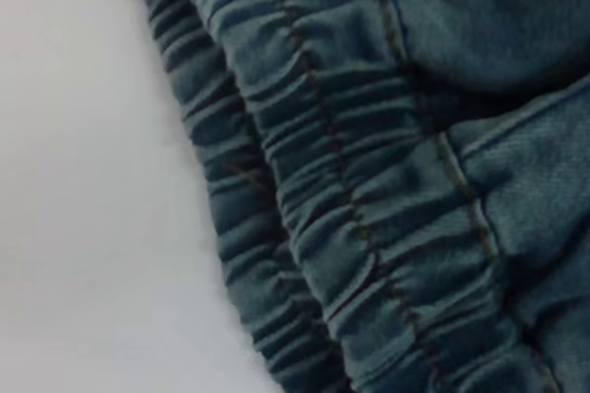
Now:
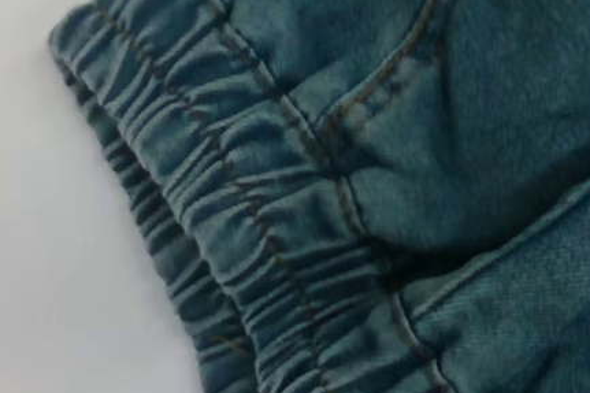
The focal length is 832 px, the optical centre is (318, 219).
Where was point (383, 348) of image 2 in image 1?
[426, 184]
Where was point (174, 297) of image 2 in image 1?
[188, 118]
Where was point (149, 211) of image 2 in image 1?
[170, 23]
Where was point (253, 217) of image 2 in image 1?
[289, 28]
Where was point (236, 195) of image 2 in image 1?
[271, 3]
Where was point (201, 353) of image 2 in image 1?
[213, 184]
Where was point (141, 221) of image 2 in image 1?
[160, 33]
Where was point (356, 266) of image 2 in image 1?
[391, 97]
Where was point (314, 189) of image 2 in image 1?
[356, 6]
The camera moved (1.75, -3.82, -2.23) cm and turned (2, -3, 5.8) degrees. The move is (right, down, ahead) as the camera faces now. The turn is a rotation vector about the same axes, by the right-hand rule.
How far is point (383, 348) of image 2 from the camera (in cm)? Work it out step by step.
Match in image 1: (426, 184)
Lens distortion: small
With the camera's turn undone = (426, 184) rotated by (-2, 3, -5.8) degrees = (468, 200)
Parallax in y = 200 − 348 = -148 px
Pixels from centre = 200 − 219 = -19 px
Depth = (focal length × move down − pixels from centre × move ahead) ÷ parallax = (832 × (-3.82) − (-19) × (-2.23)) ÷ (-148) = (-3178.24 − 42.37) ÷ (-148) = -3220.61 ÷ (-148) = 21.8 cm
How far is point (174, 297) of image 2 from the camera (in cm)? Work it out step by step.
Match in image 1: (188, 118)
Lens distortion: small
With the camera's turn undone = (188, 118) rotated by (-2, 3, -5.8) degrees = (225, 159)
Parallax in y = 159 − 297 = -138 px
Pixels from centre = 159 − 219 = -60 px
Depth = (focal length × move down − pixels from centre × move ahead) ÷ parallax = (832 × (-3.82) − (-60) × (-2.23)) ÷ (-138) = (-3178.24 − 133.8) ÷ (-138) = -3312.04 ÷ (-138) = 24.0 cm
